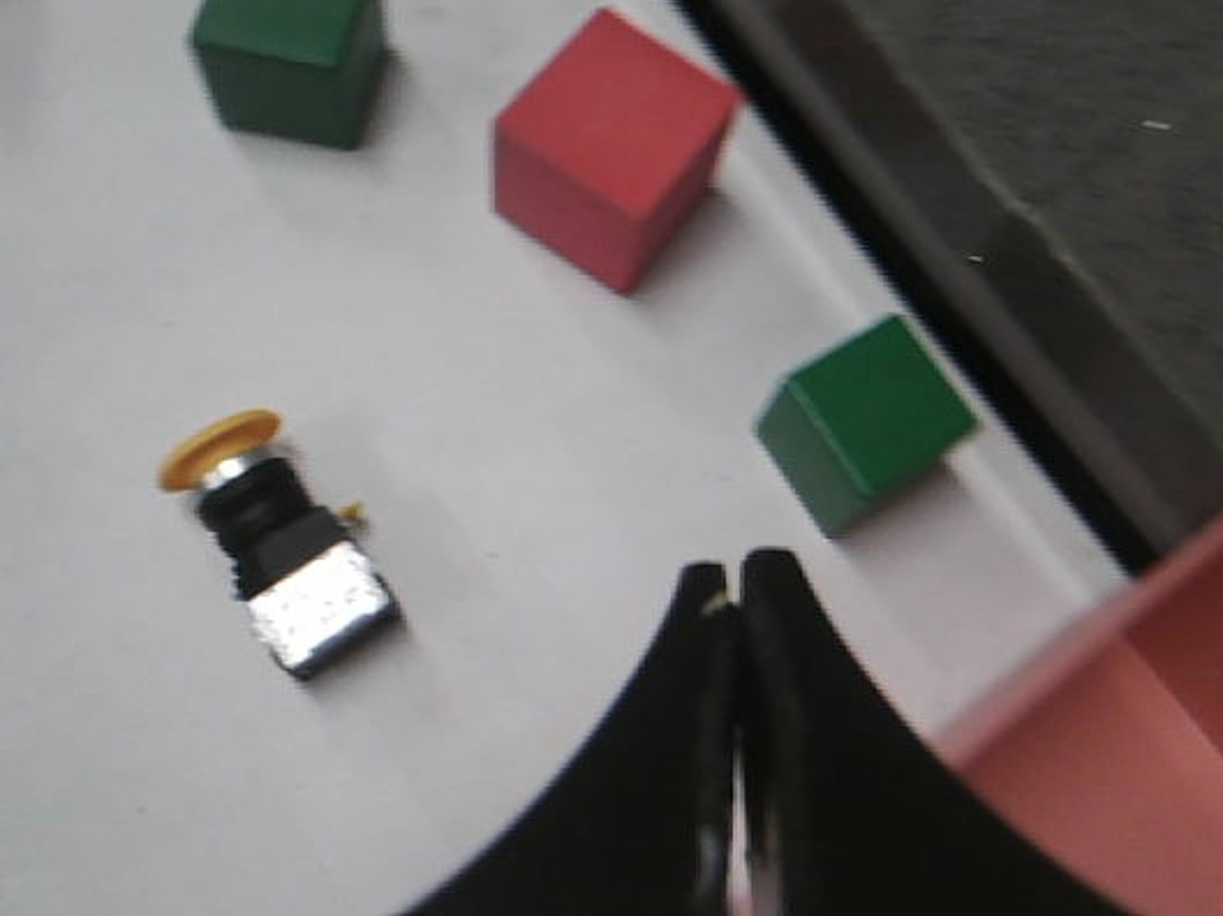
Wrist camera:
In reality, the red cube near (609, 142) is seven centimetres wide.
